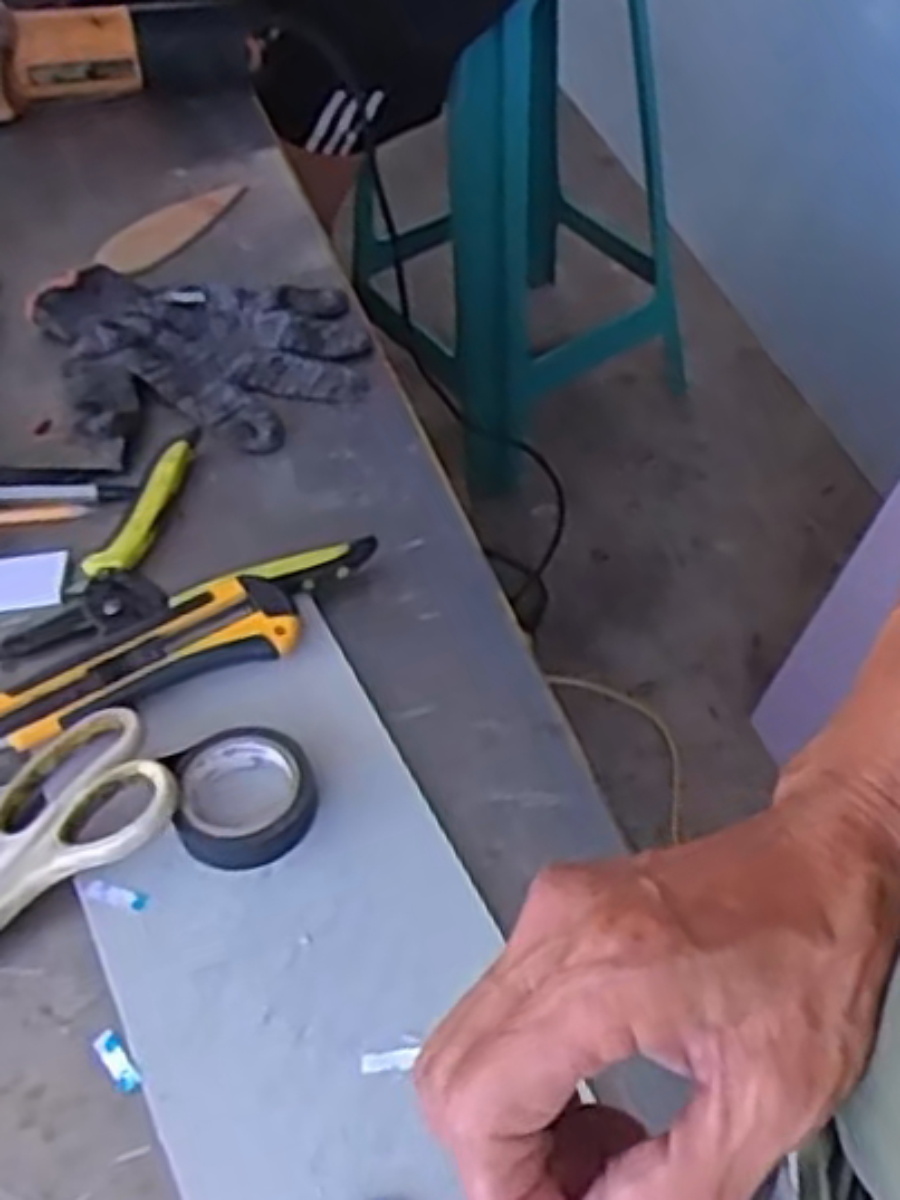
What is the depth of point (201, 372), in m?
0.74
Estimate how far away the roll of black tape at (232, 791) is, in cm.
55.0
